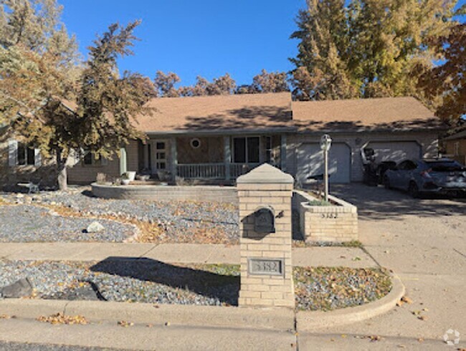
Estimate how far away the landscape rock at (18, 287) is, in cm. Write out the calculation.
Opposite edges: (0, 290), (32, 287)
Physical size ≈ 41.7 cm
Size in pixels = sqrt((32 - 0)^2 + (290 - 287)^2) = 32 px
Focal length ≈ 360 px
Depth = focal length * physical size / size in pixels = 360 * 41.7 / 32 = 469.1 cm
